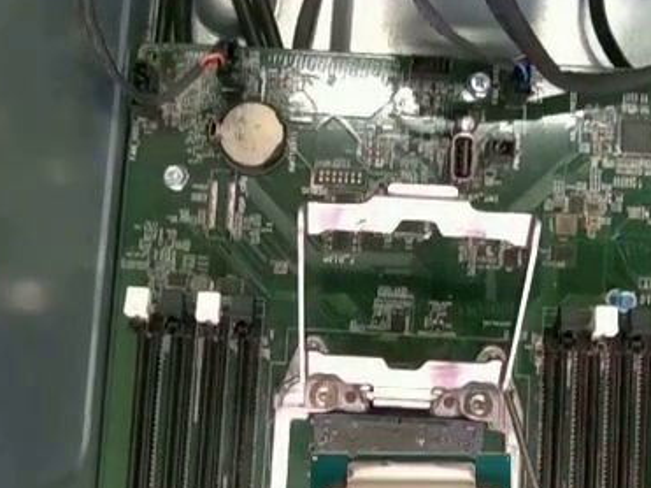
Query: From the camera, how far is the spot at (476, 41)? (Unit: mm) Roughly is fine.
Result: 237 millimeters.
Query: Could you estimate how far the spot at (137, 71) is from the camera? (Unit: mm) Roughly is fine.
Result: 218 millimeters.
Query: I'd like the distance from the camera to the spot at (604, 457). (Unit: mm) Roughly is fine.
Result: 204 millimeters.
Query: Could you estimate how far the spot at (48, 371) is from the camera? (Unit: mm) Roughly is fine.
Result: 185 millimeters.
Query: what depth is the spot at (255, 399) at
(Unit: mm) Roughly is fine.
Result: 213 millimeters.
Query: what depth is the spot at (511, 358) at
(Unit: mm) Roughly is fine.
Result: 207 millimeters.
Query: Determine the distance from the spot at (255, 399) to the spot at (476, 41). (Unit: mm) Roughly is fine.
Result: 140 millimeters.
